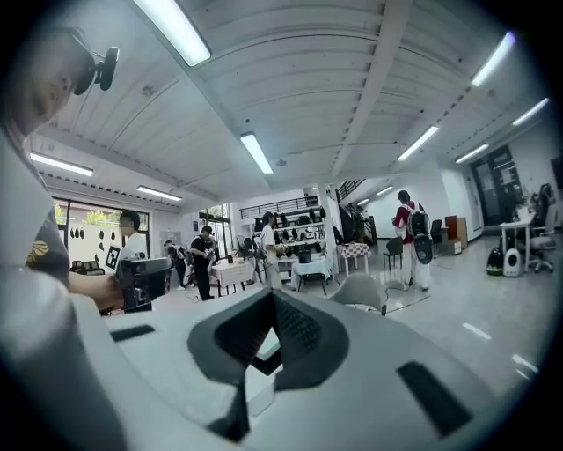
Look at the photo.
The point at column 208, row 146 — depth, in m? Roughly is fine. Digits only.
1.89
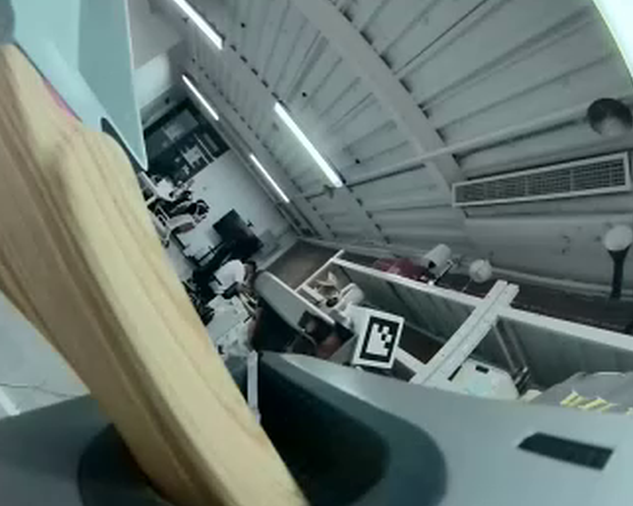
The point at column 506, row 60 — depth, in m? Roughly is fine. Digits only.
1.34
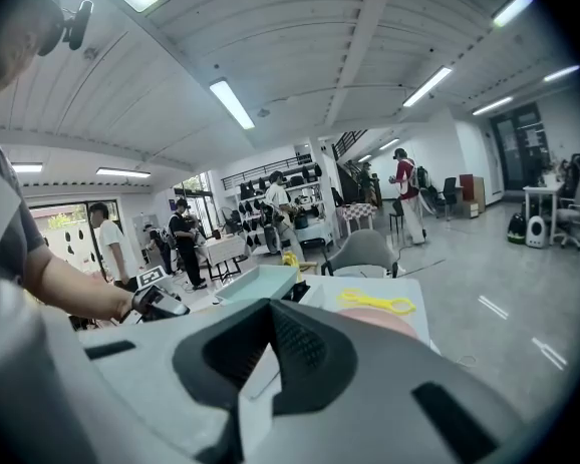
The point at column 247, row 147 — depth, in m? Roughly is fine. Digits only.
3.40
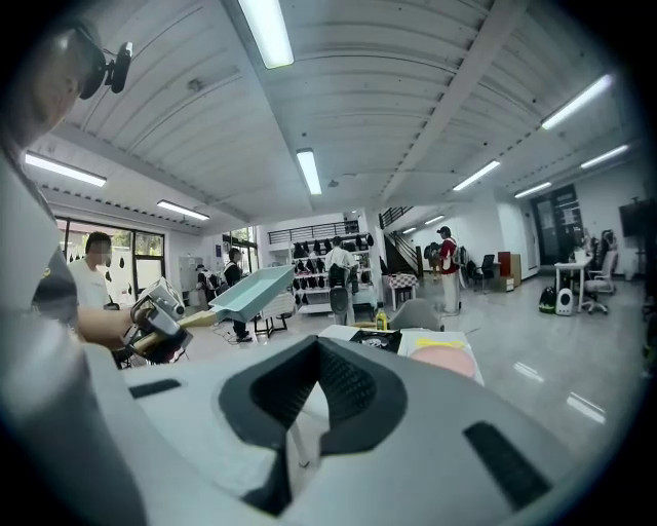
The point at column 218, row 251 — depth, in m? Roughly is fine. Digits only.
4.62
